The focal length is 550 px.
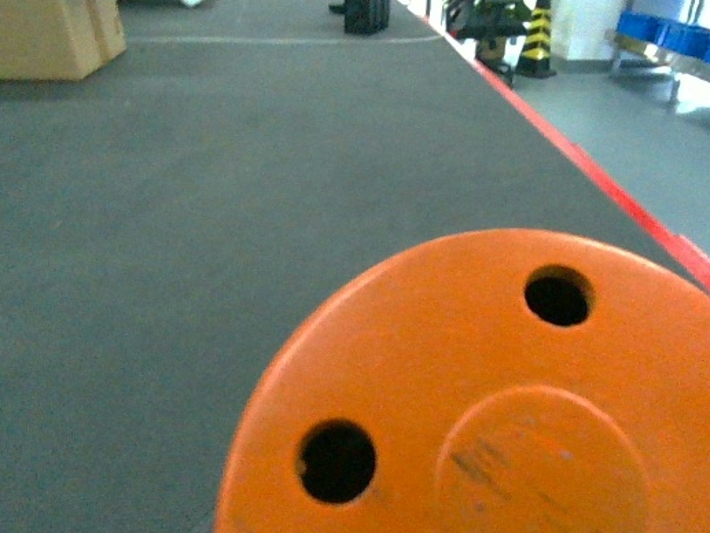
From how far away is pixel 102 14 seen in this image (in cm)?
112.7

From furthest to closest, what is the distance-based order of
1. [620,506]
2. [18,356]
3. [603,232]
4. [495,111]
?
[495,111], [603,232], [18,356], [620,506]

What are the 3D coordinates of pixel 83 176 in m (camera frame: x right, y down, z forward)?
(-0.330, -0.110, 0.693)

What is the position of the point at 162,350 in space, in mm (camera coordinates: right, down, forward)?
(-143, 63, 424)

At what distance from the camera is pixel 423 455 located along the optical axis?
0.243 ft

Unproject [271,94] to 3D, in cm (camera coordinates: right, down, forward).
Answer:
(-14.7, -30.7, 99.1)

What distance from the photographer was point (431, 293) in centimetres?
8.6

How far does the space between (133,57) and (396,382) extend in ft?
4.299

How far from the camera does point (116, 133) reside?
820 millimetres

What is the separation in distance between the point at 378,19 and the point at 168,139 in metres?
0.883

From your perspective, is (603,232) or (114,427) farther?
(603,232)

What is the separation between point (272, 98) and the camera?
3.177 ft

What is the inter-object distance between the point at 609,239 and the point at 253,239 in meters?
0.373

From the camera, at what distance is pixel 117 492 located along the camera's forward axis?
0.325 metres

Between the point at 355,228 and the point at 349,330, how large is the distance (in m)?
0.502

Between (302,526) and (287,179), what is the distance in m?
0.640

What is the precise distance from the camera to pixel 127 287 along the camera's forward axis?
1.623 ft

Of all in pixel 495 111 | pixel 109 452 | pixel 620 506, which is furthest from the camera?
pixel 495 111

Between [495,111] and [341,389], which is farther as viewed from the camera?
[495,111]

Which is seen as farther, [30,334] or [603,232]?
[603,232]

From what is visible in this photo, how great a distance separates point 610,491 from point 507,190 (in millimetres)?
634

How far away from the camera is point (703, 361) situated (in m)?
0.076

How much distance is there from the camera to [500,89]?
1032 millimetres
